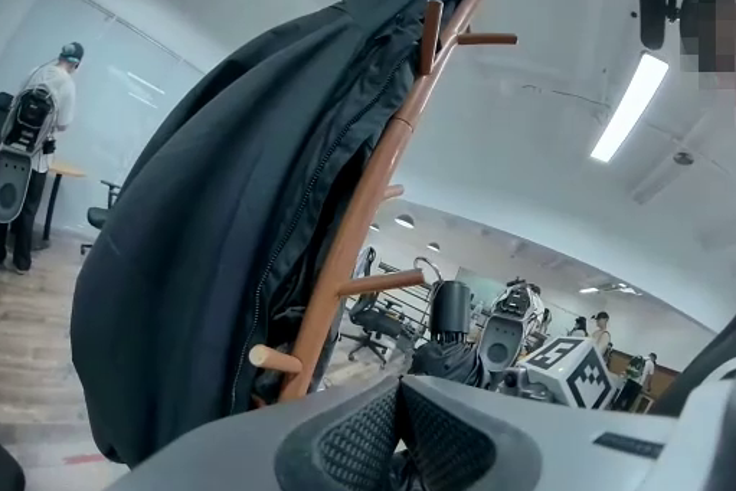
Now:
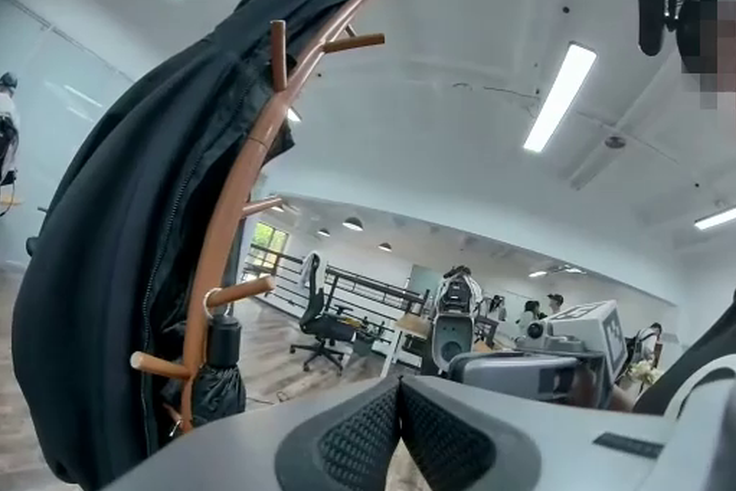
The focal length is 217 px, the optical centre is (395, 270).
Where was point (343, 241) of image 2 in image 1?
[392, 237]
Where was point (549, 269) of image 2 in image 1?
[601, 287]
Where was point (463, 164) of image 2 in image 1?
[523, 168]
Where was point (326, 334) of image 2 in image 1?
[373, 327]
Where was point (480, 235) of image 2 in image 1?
[534, 242]
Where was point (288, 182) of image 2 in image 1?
hidden
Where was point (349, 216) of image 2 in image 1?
[401, 213]
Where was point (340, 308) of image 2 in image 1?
[389, 303]
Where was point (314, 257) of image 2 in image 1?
[370, 250]
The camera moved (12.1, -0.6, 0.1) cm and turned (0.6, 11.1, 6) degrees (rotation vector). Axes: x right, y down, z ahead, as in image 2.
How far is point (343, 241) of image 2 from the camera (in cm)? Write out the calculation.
Same point in image 1: (392, 237)
Lens distortion: small
Without the rotation = (392, 237) rotated by (-0.6, -11.1, -6) degrees = (346, 241)
Disparity in x = 346 - 343 = 3 px, too small to triangulate
Depth by eye ≈ 471.9 cm
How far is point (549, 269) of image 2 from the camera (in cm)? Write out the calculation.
Same point in image 1: (601, 287)
Lens distortion: too large to triangulate
Depth by eye ≈ 382.4 cm
